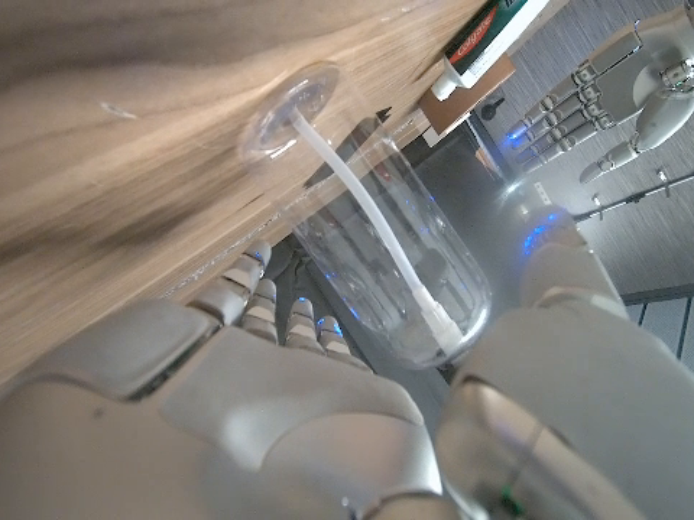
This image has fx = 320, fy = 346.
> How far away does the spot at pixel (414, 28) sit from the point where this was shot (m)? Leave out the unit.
0.201
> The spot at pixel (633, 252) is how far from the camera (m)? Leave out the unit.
2.077
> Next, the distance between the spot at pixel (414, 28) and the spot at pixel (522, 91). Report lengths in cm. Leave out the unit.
228.5
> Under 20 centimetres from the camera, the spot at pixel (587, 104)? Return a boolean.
False
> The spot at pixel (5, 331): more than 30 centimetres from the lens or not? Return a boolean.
False
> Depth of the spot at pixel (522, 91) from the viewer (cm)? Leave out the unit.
205.9
